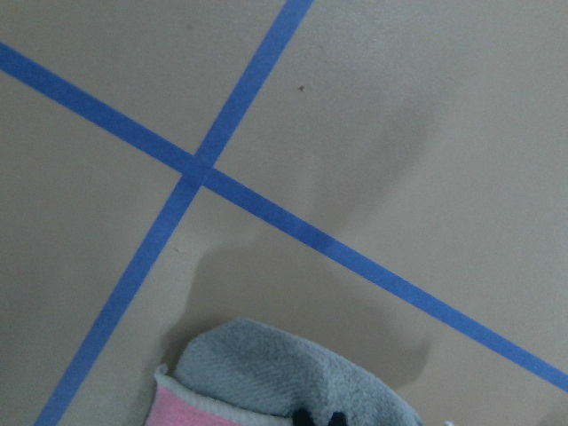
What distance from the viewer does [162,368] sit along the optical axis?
21.1 centimetres

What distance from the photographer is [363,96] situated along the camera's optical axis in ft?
0.636

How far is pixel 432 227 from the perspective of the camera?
0.217 m

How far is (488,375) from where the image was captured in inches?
9.81

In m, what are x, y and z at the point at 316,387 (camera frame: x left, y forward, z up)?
(-0.013, 0.165, -0.070)

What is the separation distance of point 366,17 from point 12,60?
0.498 feet

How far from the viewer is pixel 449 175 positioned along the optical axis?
0.693 feet

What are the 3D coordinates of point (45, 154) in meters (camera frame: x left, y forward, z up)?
(0.104, 0.178, 0.025)

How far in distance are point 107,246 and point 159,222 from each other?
0.026 meters

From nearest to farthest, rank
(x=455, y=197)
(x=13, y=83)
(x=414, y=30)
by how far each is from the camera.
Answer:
1. (x=13, y=83)
2. (x=414, y=30)
3. (x=455, y=197)

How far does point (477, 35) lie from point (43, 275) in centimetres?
23.4

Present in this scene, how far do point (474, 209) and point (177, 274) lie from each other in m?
0.158

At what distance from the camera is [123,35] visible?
0.171m

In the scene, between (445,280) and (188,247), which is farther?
(445,280)

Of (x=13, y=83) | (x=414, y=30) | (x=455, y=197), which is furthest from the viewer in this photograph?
(x=455, y=197)

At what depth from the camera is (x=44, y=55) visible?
16.9 centimetres

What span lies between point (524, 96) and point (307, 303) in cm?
15.3

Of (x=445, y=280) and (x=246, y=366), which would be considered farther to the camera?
(x=445, y=280)

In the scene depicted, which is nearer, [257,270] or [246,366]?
[246,366]

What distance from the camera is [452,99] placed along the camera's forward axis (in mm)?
201

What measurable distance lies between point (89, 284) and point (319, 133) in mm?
131

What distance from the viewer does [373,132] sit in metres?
0.199

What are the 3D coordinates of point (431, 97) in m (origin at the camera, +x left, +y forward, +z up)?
(-0.071, 0.199, 0.056)
